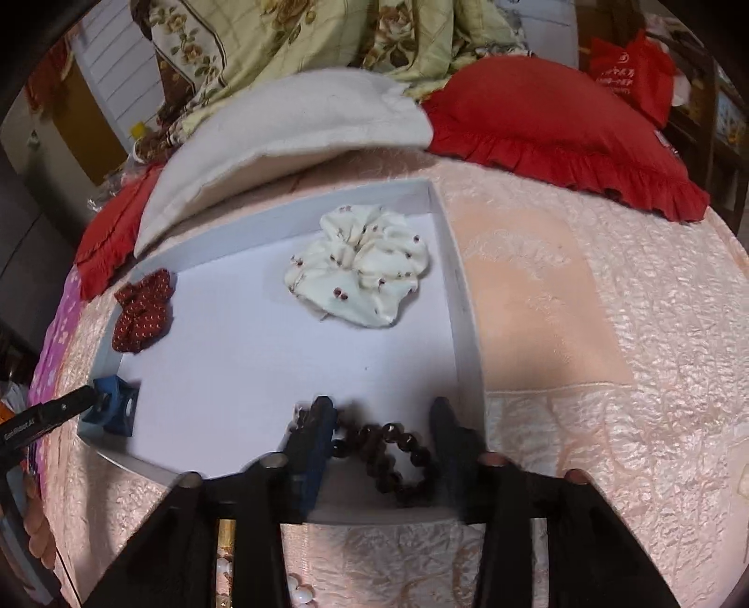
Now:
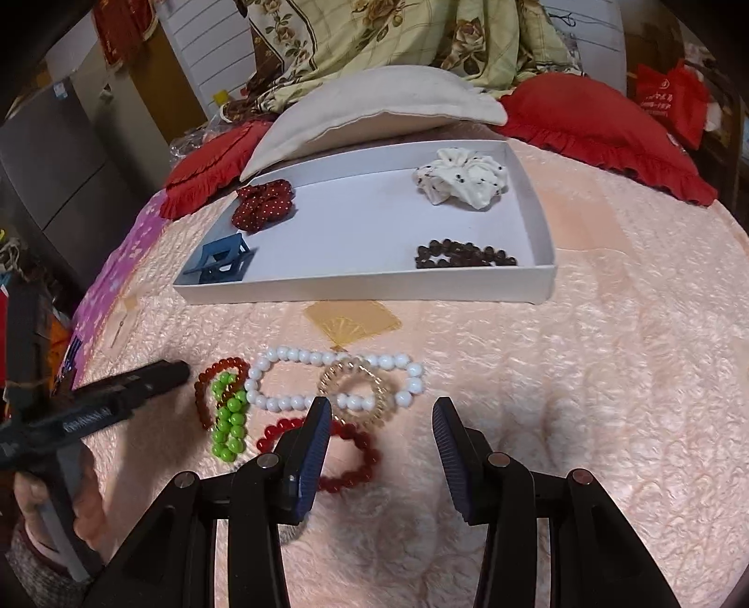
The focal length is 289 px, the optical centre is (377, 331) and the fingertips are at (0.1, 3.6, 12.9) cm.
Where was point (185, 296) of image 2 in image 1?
[87, 444]
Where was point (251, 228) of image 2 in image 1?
[132, 349]
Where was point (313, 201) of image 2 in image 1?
[195, 301]
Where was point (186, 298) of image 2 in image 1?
[90, 446]
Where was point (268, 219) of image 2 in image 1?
[143, 340]
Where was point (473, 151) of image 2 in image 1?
[377, 207]
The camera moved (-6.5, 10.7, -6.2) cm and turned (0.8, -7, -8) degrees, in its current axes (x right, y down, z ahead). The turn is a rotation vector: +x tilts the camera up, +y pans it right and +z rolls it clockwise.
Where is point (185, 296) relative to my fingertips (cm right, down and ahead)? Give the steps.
Match in image 1: (87, 444)
Lens distortion: too large to triangulate
Depth ≈ 25.0 cm
Right of the camera ≈ -20.0 cm
Down from the camera ≈ -3.7 cm
Offset = (right, down, depth) - fingertips = (-20.0, -3.7, 25.0) - (0.1, 3.6, 12.9) = (-20.1, -7.3, 12.1) cm
Between the fingers? no
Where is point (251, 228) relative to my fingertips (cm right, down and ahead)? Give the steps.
Match in image 1: (132, 349)
Lens distortion: too large to triangulate
Depth ≈ 29.3 cm
Right of the camera ≈ -14.4 cm
Down from the camera ≈ -11.9 cm
Offset = (right, down, depth) - fingertips = (-14.4, -11.9, 29.3) - (0.1, 3.6, 12.9) = (-14.5, -15.5, 16.4) cm
Between the fingers? no
